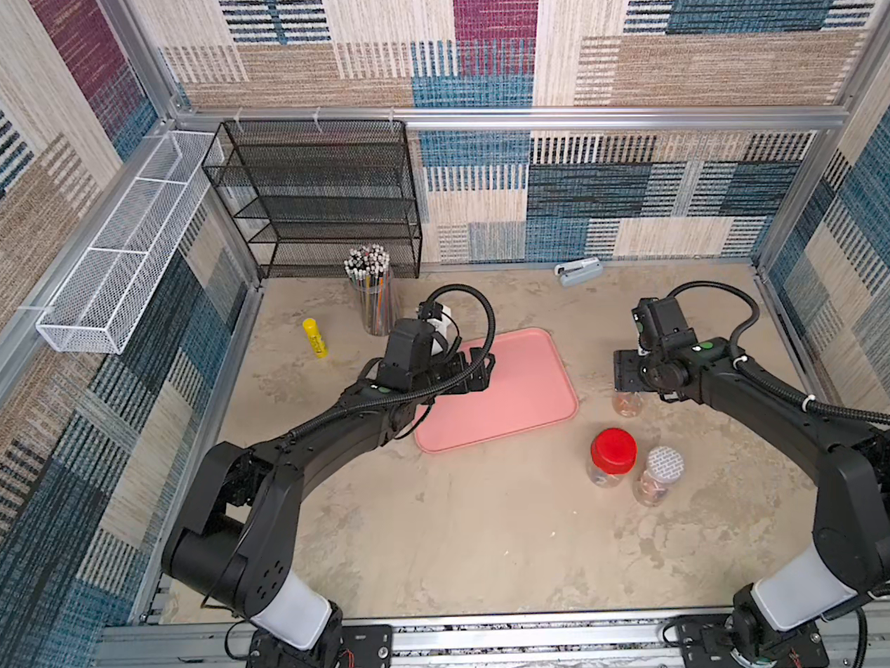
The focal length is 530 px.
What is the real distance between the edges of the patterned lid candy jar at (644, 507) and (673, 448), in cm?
13.7
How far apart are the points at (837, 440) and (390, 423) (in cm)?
47.6
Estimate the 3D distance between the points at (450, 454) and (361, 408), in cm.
35.2
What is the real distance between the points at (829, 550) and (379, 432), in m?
0.475
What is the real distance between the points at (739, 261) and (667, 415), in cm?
48.1
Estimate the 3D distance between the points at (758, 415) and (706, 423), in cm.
44.1
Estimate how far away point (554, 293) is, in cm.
118.2
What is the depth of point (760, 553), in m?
0.838
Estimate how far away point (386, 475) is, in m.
0.935
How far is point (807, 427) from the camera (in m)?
0.512
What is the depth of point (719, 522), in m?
0.864
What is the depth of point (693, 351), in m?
0.662
